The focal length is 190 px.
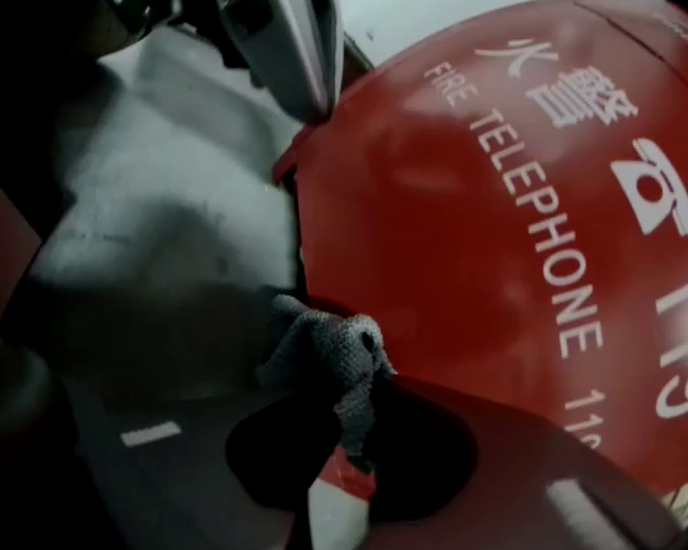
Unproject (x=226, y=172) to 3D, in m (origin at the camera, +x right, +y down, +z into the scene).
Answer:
(-0.114, -0.098, 0.158)

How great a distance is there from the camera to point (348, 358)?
0.094 metres

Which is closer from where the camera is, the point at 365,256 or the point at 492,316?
the point at 492,316

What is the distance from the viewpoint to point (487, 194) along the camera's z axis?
7.0 centimetres

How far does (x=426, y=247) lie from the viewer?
0.294 feet

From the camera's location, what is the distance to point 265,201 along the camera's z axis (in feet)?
0.610

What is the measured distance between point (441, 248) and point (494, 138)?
0.064 m

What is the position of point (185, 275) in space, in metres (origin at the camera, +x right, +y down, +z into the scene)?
(-0.116, 0.000, 0.120)

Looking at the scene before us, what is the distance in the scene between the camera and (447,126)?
83 millimetres

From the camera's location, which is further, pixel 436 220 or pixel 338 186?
pixel 338 186

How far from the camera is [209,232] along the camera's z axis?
5.51 inches

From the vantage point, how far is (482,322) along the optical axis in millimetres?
69

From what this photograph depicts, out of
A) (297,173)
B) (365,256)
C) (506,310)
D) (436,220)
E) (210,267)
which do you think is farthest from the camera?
(297,173)

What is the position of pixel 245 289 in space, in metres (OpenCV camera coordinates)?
(-0.082, 0.012, 0.152)

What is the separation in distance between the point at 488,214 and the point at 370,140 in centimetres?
9.6

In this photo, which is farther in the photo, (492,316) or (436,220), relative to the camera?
(436,220)

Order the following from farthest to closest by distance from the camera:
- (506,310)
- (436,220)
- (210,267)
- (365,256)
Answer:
(210,267)
(365,256)
(436,220)
(506,310)

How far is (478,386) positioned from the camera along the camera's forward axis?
0.066 metres

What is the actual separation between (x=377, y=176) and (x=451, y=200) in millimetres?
51

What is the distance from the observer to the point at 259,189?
18.3 cm

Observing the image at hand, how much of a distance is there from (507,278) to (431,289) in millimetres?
35

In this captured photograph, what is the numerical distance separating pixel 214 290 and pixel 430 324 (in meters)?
0.150

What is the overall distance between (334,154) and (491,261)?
13.8 centimetres
